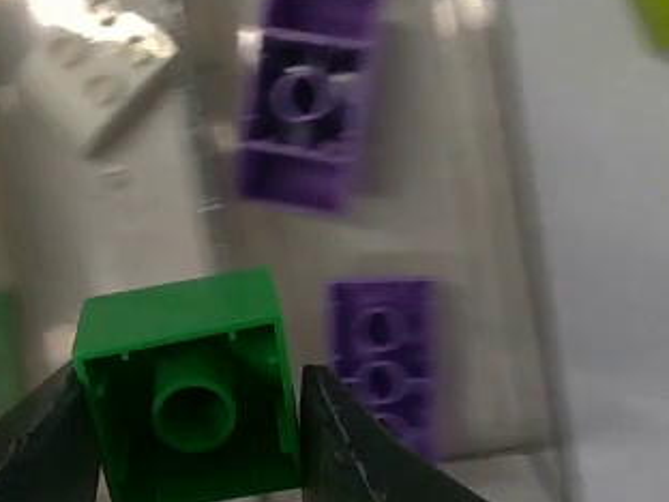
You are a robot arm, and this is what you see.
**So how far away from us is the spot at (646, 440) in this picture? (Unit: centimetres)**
Close to 27.8 cm.

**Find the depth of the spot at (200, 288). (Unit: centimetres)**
14.4 cm or so.

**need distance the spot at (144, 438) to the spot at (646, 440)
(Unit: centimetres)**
Estimated: 19.2 cm.

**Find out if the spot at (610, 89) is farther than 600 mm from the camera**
No.

